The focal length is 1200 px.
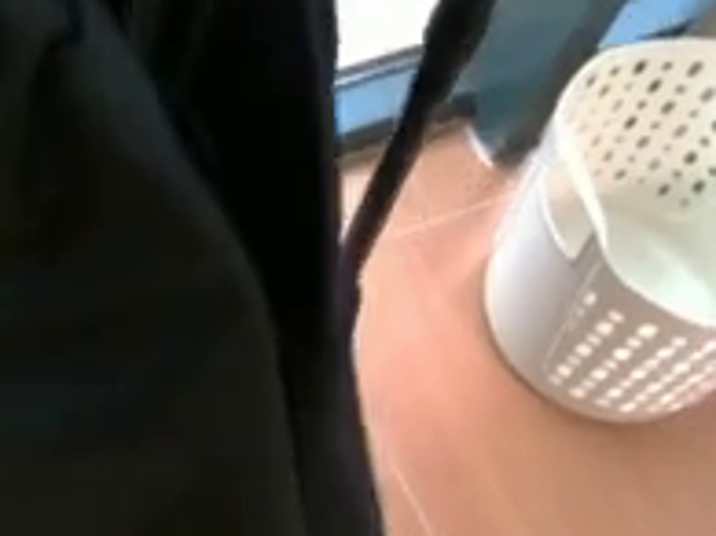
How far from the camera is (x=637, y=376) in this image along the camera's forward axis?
1.53m

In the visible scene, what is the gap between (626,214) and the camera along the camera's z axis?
1.90m

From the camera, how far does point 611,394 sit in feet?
5.25

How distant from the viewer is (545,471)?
5.371 feet

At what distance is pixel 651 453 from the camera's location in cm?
169.5
